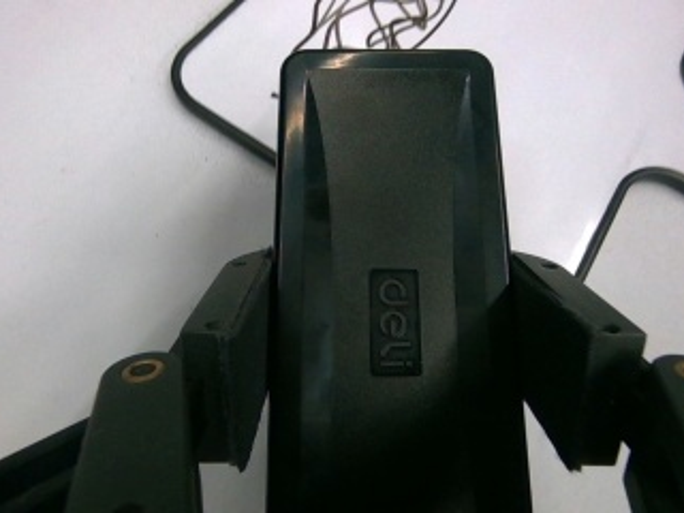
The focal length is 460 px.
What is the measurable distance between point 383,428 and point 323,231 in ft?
0.115

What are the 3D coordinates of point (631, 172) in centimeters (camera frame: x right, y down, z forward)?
(10.6, -3.1, 16.7)

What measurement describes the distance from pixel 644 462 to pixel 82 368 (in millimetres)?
135

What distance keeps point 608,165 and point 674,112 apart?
0.136 feet

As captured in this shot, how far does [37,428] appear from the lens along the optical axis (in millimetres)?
126

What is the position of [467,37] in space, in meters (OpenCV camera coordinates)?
(0.050, -0.087, 0.183)

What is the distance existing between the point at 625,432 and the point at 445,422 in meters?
0.026

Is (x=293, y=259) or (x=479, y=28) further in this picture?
(x=479, y=28)

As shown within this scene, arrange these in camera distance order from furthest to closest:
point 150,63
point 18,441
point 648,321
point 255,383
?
point 150,63, point 648,321, point 18,441, point 255,383

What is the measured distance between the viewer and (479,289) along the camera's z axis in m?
0.081

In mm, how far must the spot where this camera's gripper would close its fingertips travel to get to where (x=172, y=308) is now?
69

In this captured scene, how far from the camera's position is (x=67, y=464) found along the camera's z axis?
6.1 centimetres

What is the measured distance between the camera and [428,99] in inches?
3.53

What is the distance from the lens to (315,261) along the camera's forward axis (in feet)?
0.271

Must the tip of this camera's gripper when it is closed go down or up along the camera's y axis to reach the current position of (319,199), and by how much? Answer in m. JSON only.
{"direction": "up", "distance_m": 0.017}

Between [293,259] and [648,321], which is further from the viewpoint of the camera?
[648,321]

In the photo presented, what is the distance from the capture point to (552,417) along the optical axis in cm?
7.2

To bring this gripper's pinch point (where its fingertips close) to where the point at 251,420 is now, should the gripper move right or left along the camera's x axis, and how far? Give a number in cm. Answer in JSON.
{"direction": "left", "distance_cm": 2.6}

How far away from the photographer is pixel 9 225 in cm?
14.5

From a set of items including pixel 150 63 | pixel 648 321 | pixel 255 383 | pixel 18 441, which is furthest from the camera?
pixel 150 63

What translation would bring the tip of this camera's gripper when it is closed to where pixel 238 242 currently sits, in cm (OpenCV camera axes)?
(-4.5, -1.1, 3.6)

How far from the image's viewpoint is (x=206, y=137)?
0.160 metres

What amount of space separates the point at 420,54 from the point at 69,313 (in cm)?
12.1

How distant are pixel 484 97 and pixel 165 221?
10.5cm

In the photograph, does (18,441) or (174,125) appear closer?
(18,441)

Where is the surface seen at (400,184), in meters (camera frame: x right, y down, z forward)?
(0.011, -0.013, 0.085)

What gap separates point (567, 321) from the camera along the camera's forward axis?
6.7 centimetres
